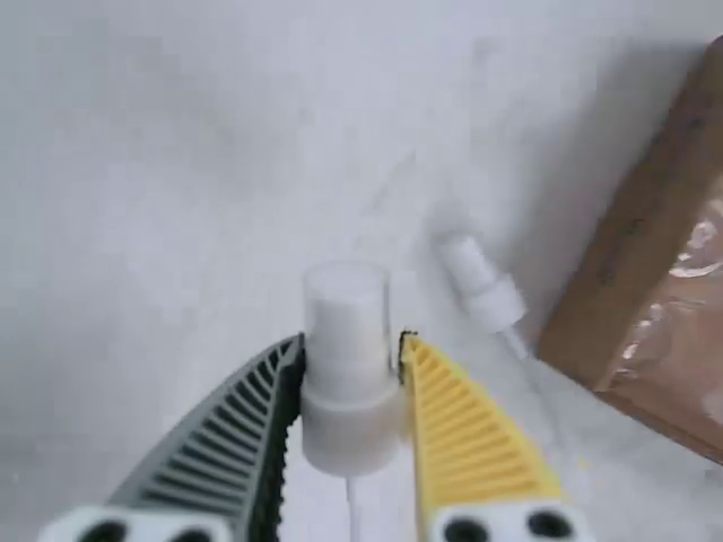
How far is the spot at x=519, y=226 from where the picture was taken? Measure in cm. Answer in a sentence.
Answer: The spot at x=519, y=226 appears at a camera distance of 20.9 cm.
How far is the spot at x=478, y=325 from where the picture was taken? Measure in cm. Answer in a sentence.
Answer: The spot at x=478, y=325 appears at a camera distance of 21.4 cm.
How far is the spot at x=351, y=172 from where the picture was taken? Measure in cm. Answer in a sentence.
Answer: The spot at x=351, y=172 appears at a camera distance of 20.1 cm.
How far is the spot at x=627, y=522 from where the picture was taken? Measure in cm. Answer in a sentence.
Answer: The spot at x=627, y=522 appears at a camera distance of 22.8 cm.
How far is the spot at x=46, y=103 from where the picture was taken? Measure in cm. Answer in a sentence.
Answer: The spot at x=46, y=103 appears at a camera distance of 19.1 cm.
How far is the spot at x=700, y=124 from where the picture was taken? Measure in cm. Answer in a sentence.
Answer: The spot at x=700, y=124 appears at a camera distance of 19.0 cm.
